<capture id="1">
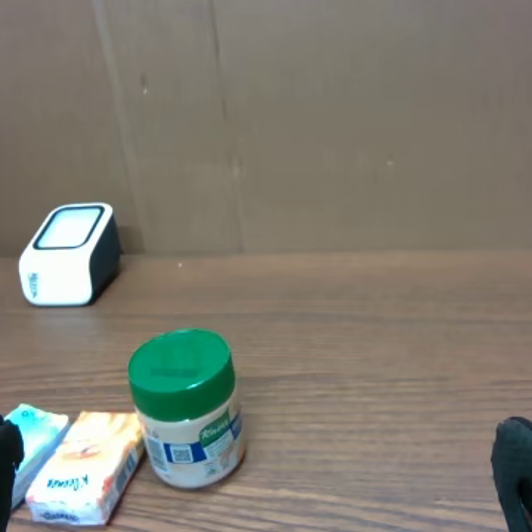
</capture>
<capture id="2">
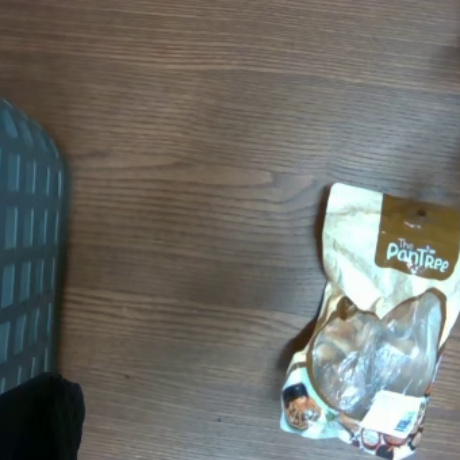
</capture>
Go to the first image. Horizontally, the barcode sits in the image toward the left.
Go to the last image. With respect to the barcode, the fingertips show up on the left side of the frame.
